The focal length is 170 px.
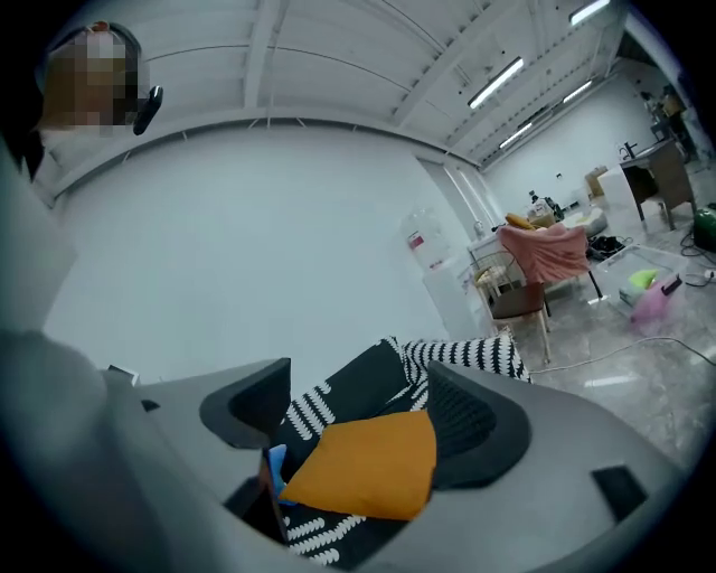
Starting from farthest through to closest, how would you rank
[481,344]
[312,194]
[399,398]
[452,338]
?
1. [452,338]
2. [312,194]
3. [399,398]
4. [481,344]

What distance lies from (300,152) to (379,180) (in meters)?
0.704

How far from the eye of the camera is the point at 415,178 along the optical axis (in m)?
1.694

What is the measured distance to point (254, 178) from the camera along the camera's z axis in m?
0.840

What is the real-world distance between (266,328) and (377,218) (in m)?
1.031

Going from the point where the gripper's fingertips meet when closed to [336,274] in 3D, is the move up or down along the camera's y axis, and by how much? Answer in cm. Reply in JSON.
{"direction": "up", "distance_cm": 9.6}

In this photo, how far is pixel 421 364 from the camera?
32.89 inches

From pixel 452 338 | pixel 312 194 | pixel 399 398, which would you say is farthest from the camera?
pixel 452 338

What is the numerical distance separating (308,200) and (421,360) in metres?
1.142

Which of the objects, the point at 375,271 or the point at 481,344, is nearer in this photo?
the point at 481,344

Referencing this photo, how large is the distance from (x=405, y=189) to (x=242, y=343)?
1.771m

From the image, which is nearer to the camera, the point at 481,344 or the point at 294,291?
the point at 481,344

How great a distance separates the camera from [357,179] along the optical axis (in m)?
1.238

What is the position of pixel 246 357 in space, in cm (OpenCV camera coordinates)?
(-51.2, 34.4, 65.4)

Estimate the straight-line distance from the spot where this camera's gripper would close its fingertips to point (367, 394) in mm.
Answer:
836

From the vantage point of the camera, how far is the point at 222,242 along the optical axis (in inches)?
27.72

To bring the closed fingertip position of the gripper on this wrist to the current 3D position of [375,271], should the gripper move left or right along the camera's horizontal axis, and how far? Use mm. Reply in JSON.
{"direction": "right", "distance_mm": 113}

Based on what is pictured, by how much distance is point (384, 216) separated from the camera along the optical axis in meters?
1.270

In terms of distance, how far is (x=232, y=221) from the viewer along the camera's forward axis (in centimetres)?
74.5

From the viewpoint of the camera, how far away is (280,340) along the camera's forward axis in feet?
2.432

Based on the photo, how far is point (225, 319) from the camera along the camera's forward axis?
0.650m

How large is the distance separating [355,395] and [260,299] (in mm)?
659

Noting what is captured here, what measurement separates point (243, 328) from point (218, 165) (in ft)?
3.286

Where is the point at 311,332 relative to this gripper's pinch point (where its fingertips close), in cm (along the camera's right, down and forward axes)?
(-23.2, 20.3, 71.2)

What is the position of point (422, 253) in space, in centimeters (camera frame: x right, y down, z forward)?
(50.1, -22.8, 128.6)

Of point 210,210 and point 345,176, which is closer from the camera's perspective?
point 210,210

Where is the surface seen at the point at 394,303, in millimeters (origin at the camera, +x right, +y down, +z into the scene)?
(234, 143, 1103)
